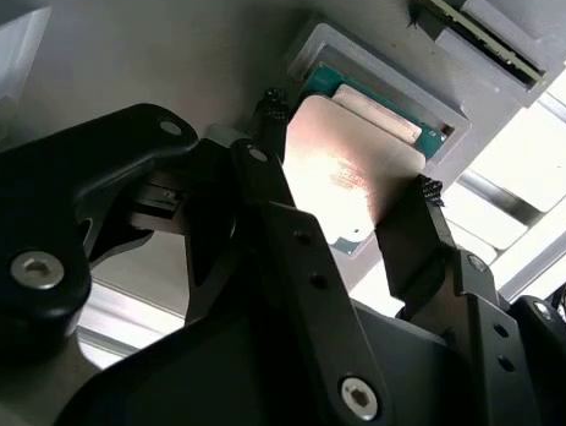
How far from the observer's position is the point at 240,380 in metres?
0.068

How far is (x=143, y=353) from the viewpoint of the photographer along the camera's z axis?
6.7 cm

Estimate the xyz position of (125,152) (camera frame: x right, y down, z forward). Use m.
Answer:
(-0.030, -0.012, 0.093)

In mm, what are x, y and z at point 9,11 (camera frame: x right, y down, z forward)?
(-75, -55, 133)

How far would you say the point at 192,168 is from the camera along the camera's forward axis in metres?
0.106

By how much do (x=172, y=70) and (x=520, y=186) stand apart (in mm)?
134

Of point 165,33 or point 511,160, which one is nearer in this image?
point 165,33

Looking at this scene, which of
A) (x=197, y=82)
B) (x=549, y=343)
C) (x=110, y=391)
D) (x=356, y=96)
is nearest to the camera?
(x=110, y=391)

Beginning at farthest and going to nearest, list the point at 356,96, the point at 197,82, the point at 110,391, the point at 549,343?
1. the point at 197,82
2. the point at 356,96
3. the point at 549,343
4. the point at 110,391

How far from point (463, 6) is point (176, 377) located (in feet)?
0.349

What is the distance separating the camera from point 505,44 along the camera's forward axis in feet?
0.402

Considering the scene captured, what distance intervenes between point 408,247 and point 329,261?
57 millimetres

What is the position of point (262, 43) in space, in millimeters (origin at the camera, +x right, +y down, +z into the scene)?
(-6, -51, 146)

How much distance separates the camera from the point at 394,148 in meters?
0.139

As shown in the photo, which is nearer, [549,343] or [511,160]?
[549,343]

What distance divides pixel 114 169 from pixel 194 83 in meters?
0.073

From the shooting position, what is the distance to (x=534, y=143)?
0.171 meters

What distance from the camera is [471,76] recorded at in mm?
148

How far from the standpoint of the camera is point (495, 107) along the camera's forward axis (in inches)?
6.12

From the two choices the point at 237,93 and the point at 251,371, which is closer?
the point at 251,371

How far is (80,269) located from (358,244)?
10.5 cm

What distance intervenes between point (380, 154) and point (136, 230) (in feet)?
0.238

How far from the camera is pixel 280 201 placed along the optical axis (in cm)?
9.8
